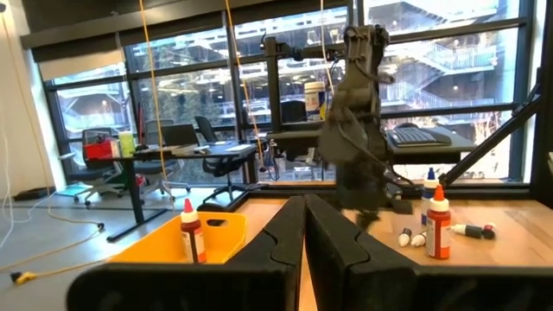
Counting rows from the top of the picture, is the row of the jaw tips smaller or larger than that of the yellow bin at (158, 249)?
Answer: Smaller
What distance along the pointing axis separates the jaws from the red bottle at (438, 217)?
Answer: 28.2 cm
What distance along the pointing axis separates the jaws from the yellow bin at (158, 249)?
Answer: 28.4 cm
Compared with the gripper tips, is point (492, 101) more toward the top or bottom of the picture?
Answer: Top
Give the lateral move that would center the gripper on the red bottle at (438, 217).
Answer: 23.9 cm right
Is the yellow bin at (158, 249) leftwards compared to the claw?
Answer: Yes
